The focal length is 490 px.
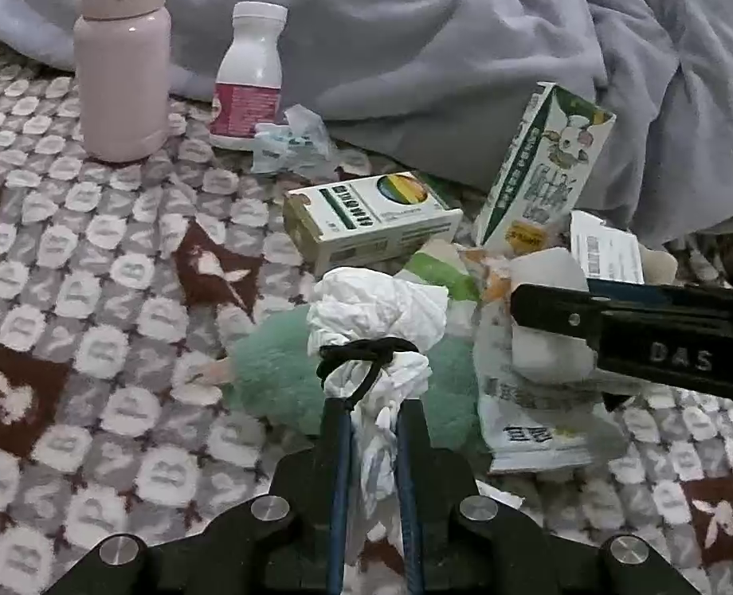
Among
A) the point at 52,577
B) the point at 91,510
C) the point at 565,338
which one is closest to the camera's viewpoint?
the point at 52,577

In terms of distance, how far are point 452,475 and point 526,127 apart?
0.830 ft

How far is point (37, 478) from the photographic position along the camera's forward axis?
6.21 inches

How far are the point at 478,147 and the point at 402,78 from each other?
0.238 ft

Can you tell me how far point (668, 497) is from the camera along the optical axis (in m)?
0.221

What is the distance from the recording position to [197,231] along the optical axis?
265mm

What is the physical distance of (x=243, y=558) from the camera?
6.6 cm

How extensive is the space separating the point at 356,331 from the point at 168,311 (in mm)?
147

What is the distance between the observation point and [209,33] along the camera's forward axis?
340mm

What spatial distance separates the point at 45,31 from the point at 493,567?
516mm

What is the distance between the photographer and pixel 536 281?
224 mm

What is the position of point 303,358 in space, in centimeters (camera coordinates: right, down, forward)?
(-2.3, 2.3, 18.2)

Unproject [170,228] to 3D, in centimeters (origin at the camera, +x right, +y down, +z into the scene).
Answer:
(-11.2, -3.9, 26.5)

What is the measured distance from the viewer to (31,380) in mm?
190

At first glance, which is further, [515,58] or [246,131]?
[246,131]

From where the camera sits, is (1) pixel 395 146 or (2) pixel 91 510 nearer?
(2) pixel 91 510

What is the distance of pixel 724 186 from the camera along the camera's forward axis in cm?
31.0

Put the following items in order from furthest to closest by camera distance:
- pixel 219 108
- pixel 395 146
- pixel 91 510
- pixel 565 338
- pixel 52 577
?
pixel 395 146 > pixel 219 108 > pixel 565 338 > pixel 91 510 > pixel 52 577

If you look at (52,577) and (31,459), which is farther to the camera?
(31,459)

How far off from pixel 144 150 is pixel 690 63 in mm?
418

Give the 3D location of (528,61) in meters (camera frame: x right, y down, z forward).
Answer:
(0.107, -0.155, 0.285)

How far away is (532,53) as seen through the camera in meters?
0.287

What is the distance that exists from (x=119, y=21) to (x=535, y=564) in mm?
323
